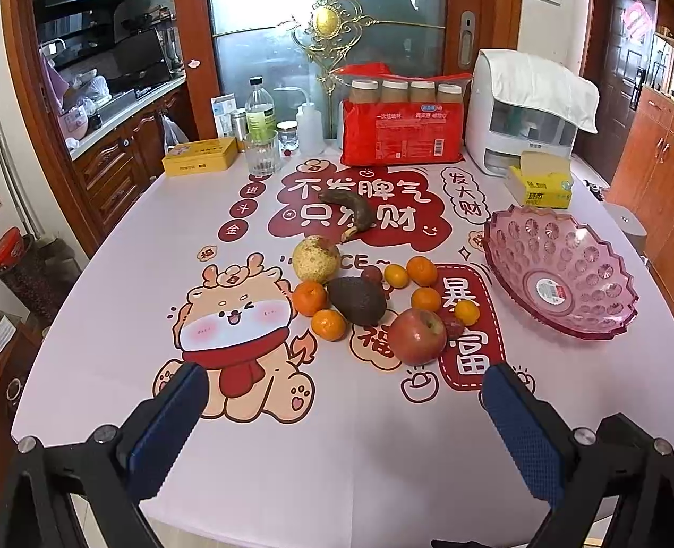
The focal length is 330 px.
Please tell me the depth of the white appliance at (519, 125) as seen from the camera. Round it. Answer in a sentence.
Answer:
The depth is 59cm.
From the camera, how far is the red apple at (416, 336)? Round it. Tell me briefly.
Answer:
About 35cm.
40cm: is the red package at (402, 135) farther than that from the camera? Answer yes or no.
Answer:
Yes.
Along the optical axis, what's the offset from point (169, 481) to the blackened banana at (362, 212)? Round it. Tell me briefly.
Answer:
28cm, approximately.
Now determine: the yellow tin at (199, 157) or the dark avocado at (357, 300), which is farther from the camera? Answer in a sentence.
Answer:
It's the yellow tin.
